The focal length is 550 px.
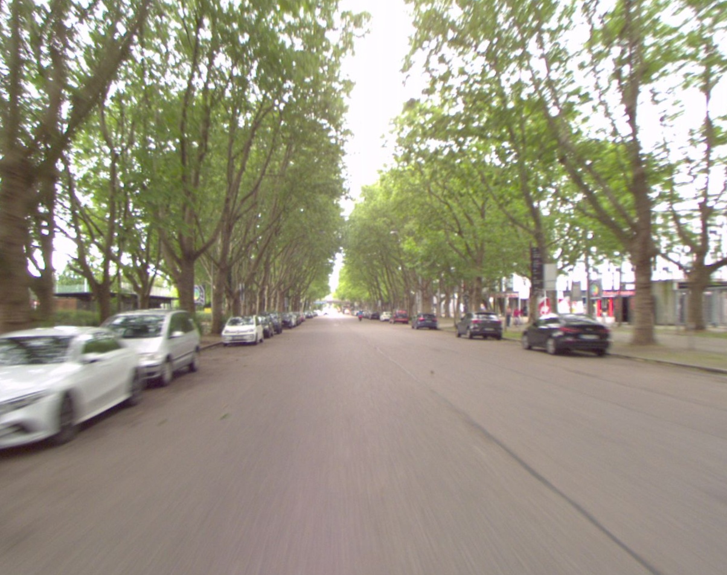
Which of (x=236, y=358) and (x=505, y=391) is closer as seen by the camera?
(x=505, y=391)

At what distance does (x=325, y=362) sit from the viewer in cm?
1720

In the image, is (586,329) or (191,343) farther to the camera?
(586,329)

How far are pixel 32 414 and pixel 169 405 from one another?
4.18m

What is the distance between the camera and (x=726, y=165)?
31727mm

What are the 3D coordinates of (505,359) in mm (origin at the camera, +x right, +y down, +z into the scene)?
(4361, 2283, 17389)

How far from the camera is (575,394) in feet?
34.3

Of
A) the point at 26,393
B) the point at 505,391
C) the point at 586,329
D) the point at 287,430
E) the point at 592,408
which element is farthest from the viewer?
the point at 586,329

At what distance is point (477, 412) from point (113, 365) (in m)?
5.77

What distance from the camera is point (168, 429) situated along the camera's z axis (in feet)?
25.8

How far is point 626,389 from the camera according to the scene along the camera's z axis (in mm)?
11357

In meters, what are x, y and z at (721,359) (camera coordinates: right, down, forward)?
(10.21, 2.11, 16.36)

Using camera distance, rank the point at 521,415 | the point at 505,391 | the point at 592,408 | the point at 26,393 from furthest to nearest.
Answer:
the point at 505,391 → the point at 592,408 → the point at 521,415 → the point at 26,393

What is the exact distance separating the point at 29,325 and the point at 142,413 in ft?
14.8

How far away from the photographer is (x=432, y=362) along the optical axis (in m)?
16.3

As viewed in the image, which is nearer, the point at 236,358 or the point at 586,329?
the point at 586,329

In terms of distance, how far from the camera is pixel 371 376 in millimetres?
13172

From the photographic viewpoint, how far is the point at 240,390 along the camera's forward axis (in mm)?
11602

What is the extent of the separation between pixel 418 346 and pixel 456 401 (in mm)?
13264

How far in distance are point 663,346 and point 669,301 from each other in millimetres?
23589

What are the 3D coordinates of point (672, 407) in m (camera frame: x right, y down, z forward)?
(5.04, 1.99, 9.28)

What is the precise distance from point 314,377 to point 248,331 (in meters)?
12.9

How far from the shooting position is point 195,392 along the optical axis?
11.4m
